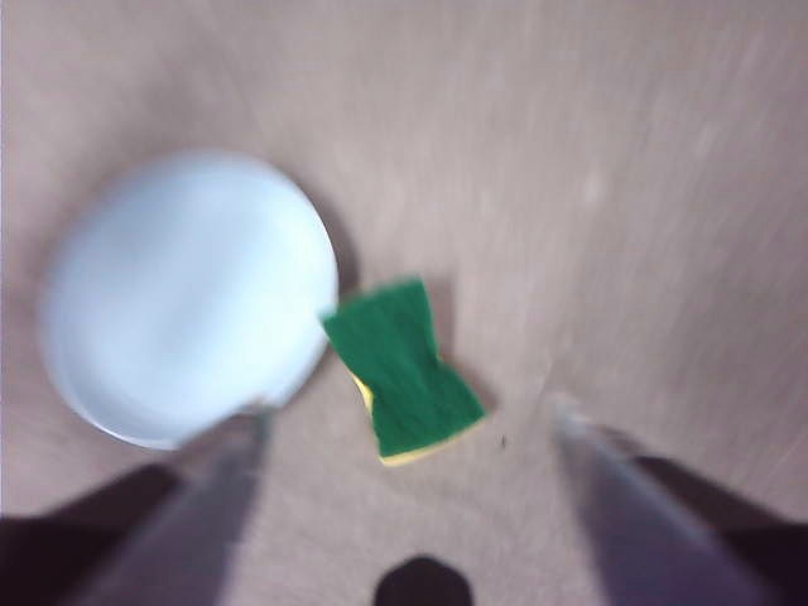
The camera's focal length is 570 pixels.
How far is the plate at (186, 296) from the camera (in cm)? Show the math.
Physical size ≈ 21.9 cm
Edges: (43, 357), (328, 237)
Apparent size = √((328 − 43)² + (357 − 237)²) = 309 px
Distance = focal length × physical size / apparent size = 570 × 21.9 / 309 = 40.4 cm
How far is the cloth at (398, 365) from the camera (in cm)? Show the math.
Physical size ≈ 9.7 cm
Edges: (363, 294), (438, 446)
Apparent size = √((438 − 363)² + (446 − 294)²) = 169 px
Distance = focal length × physical size / apparent size = 570 × 9.7 / 169 = 32.7 cm
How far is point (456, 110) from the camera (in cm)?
43.1
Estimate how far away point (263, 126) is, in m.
0.443
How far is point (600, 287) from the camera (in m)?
0.376
